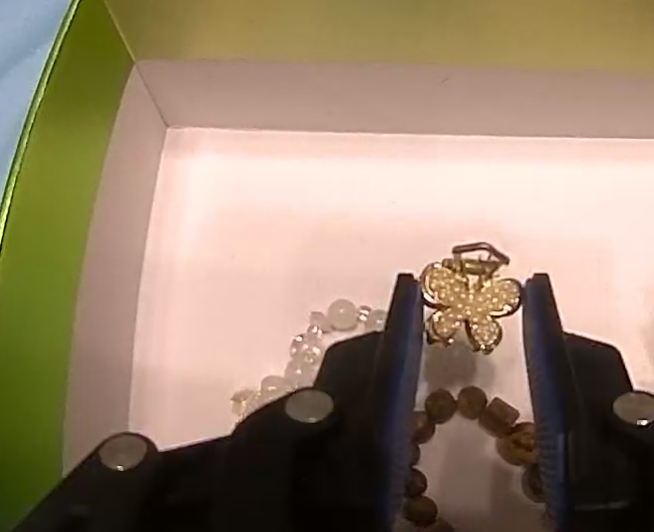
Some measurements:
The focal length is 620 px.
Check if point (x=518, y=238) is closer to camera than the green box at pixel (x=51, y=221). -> No.
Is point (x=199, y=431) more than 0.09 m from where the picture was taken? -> Yes.
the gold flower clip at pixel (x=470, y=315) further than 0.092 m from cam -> Yes.
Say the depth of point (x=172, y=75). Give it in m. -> About 0.162 m.
